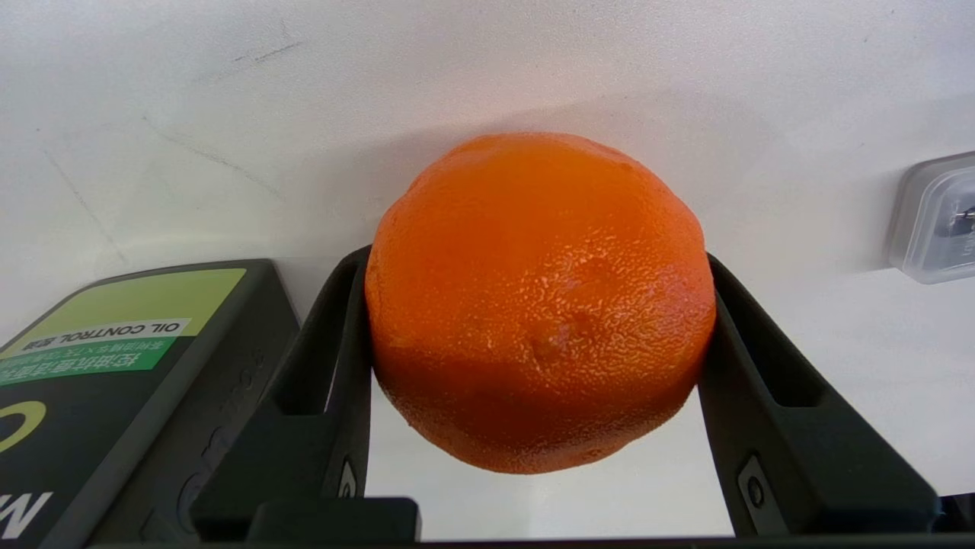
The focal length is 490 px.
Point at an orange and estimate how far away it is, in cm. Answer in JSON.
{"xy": [538, 301], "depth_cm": 7.9}
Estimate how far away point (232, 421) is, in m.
0.121
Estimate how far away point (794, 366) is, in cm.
8.6
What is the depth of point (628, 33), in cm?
12.2
